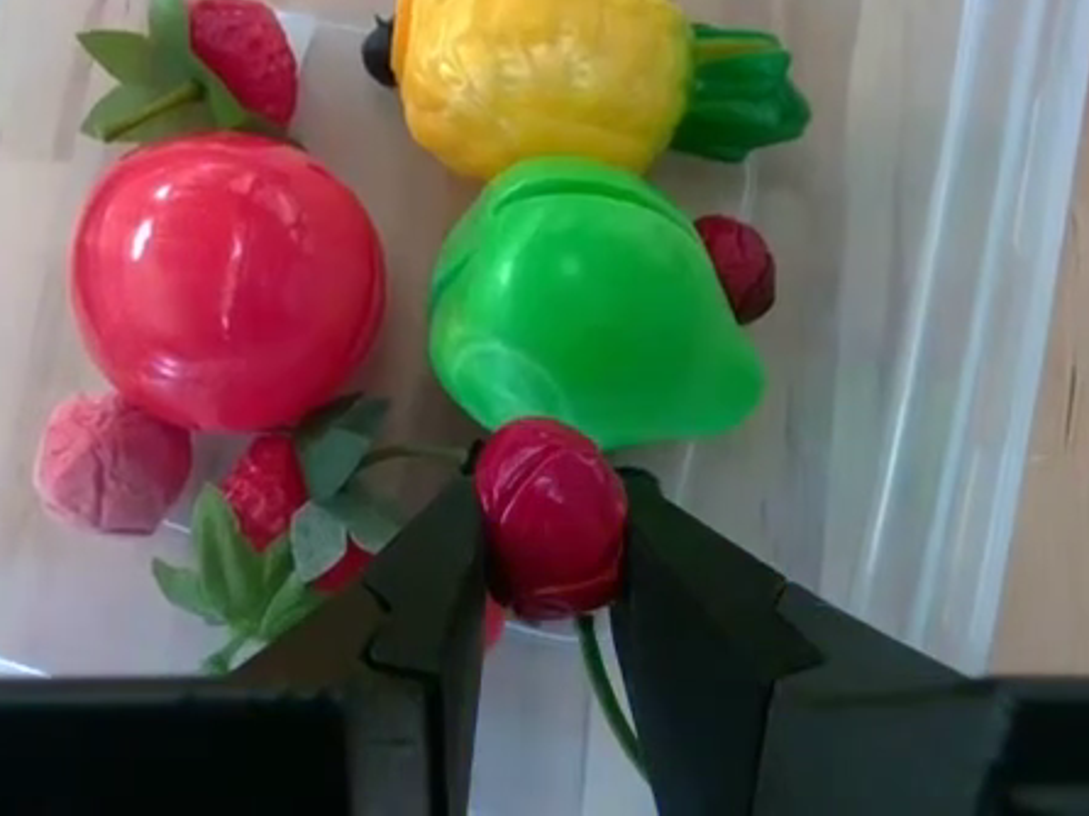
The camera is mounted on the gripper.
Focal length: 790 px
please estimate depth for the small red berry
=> In camera coordinates, the small red berry has a depth of 8.9 cm.
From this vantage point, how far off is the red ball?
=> Looking through the camera, the red ball is about 12.9 cm away.
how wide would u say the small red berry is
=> The estimated width of the small red berry is 1.7 cm.
